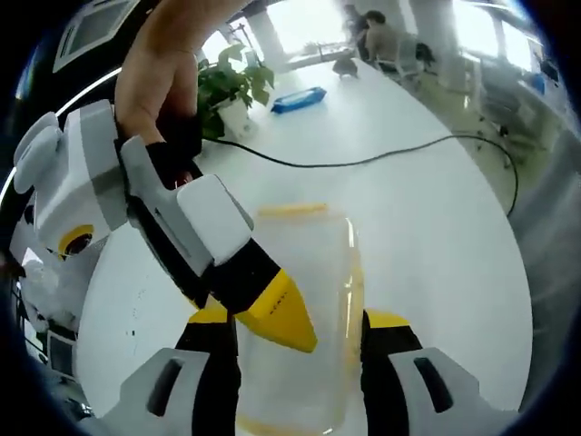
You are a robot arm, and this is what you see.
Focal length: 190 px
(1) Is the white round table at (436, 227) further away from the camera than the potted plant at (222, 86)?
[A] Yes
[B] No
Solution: B
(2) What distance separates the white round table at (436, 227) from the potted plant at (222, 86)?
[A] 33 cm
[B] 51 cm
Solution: B
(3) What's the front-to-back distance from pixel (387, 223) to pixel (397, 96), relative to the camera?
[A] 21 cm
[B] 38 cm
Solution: A
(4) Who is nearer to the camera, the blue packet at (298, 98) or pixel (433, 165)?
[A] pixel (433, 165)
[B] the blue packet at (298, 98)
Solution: A
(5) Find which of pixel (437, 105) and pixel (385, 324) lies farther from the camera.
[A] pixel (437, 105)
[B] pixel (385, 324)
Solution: A
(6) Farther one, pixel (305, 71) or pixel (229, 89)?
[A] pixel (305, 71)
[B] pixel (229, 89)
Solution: A
